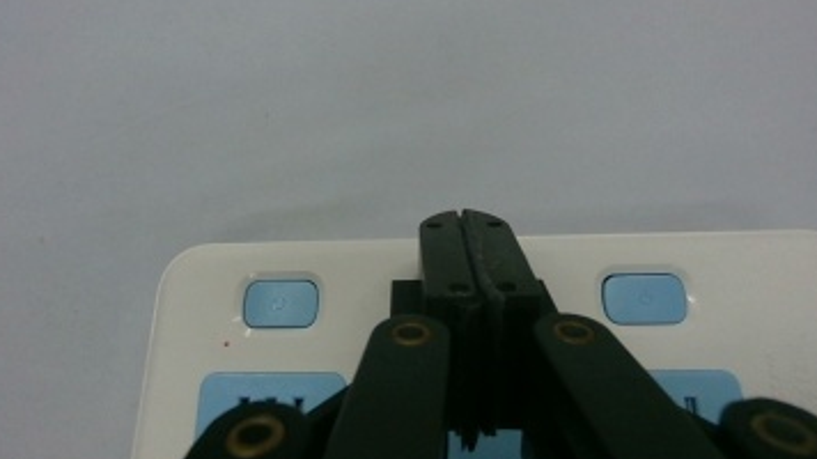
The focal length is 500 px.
* **the small blue button at (643, 297) camera distance:** 112mm
* **the small blue button at (643, 297) width, estimated:** 11mm
* **the small blue button at (643, 297) len:** 18mm
